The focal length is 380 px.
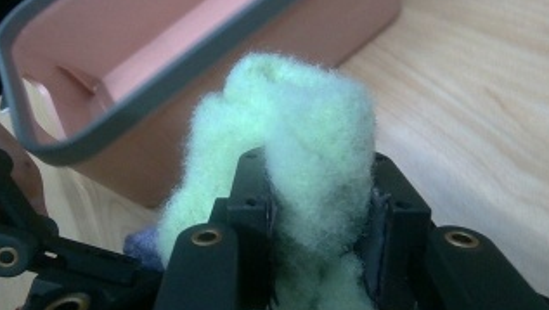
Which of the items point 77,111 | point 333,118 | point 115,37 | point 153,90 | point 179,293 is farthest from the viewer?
point 115,37

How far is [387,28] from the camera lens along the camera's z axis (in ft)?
0.902

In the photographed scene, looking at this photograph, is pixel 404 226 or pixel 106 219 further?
pixel 106 219

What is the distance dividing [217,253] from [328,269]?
0.106ft

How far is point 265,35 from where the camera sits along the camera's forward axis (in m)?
0.209

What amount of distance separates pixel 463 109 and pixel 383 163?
0.500 feet

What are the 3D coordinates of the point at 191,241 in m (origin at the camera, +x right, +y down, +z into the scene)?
(-0.015, 0.016, 0.068)

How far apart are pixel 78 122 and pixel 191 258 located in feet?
0.895

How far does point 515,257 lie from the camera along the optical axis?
172mm

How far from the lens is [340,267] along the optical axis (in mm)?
86

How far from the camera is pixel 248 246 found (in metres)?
0.074

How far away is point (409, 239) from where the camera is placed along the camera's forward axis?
7.6cm

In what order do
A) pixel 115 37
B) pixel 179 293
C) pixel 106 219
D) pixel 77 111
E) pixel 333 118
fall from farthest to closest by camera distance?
pixel 115 37 > pixel 77 111 > pixel 106 219 > pixel 333 118 > pixel 179 293

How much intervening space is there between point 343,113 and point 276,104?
0.054 ft

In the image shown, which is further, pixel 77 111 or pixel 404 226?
pixel 77 111

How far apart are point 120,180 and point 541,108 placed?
24.1 cm

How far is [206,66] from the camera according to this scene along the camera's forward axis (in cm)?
19.7

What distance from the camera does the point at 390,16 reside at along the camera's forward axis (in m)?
0.268

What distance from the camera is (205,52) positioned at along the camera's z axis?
0.191m

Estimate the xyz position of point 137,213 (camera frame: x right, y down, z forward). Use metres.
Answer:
(-0.095, 0.041, 0.260)

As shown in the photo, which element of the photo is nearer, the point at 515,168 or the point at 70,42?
the point at 515,168

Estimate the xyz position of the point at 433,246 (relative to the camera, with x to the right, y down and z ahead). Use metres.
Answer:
(0.029, 0.017, 0.068)

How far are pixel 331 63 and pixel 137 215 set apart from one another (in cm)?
17.1
